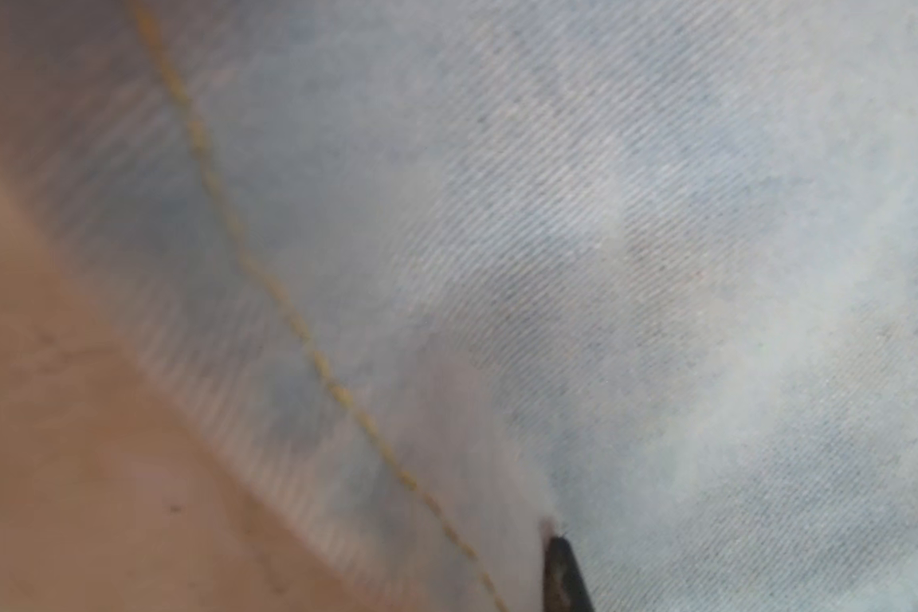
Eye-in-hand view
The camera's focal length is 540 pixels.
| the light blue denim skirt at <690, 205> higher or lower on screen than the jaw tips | higher |
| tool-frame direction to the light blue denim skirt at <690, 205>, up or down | up |
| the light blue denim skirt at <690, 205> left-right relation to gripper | right |
